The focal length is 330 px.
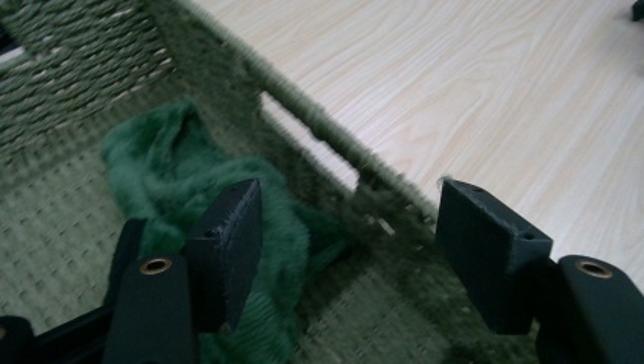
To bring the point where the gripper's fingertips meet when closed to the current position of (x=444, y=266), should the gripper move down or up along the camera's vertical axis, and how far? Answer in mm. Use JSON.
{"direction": "down", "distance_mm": 31}

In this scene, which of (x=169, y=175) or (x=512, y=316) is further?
(x=169, y=175)

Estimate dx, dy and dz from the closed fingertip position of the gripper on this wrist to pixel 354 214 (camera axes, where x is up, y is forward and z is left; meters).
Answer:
(-0.012, 0.080, -0.009)

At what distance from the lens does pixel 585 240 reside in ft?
0.839

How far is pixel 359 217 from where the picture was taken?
192 millimetres

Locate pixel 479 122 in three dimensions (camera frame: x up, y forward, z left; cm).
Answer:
(5.6, 30.7, -14.7)

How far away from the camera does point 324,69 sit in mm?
332

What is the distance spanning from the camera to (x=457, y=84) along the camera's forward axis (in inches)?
12.97

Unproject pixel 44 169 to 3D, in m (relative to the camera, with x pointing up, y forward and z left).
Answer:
(0.011, 0.262, 0.222)

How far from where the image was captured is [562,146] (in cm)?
29.8

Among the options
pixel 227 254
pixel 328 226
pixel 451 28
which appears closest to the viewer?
pixel 227 254

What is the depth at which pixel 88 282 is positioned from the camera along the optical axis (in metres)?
0.223

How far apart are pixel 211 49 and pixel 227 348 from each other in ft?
0.545

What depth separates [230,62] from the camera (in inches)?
7.37

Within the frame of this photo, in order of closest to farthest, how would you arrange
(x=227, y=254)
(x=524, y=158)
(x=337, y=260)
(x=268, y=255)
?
(x=227, y=254), (x=268, y=255), (x=337, y=260), (x=524, y=158)

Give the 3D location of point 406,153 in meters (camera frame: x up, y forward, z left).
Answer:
(0.025, 0.286, -0.073)

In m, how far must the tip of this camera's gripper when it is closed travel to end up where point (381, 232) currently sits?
0.076

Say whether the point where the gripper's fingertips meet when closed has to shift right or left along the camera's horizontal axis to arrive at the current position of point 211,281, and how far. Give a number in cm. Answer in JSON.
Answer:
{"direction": "left", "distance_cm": 3.3}

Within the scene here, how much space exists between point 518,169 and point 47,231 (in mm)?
376

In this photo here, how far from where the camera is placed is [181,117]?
0.831 feet

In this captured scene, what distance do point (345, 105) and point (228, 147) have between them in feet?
0.379

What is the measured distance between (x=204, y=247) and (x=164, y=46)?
0.280m

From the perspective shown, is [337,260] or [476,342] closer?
[476,342]

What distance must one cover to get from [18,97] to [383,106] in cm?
29.2

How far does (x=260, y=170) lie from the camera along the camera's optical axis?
0.651 ft

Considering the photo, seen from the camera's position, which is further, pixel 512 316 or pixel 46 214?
pixel 46 214

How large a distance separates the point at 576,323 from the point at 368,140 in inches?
9.61
